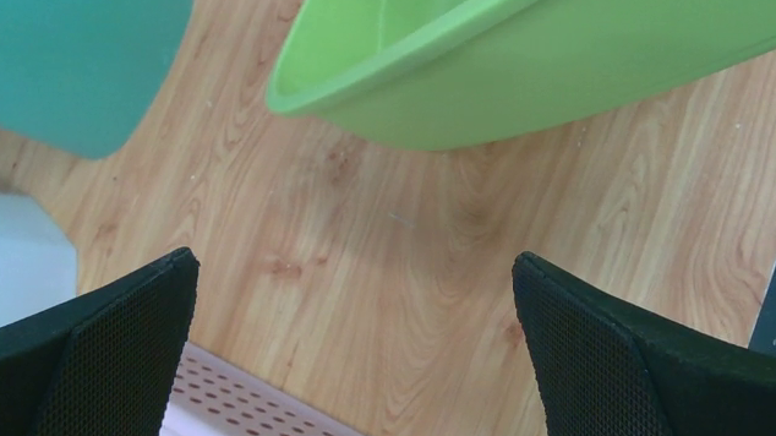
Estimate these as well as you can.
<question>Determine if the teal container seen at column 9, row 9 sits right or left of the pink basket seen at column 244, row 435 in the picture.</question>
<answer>Left.</answer>
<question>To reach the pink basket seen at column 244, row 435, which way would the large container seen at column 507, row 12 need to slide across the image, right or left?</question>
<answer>Left.</answer>
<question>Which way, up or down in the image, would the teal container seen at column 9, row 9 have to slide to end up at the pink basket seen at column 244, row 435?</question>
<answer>Down.</answer>
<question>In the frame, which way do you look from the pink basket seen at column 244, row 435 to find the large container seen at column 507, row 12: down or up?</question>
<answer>Up.</answer>
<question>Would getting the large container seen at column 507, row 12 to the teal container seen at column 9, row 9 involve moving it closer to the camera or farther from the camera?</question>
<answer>Farther.</answer>
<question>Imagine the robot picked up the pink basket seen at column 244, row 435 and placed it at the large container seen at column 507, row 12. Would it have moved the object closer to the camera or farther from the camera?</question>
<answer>Closer.</answer>
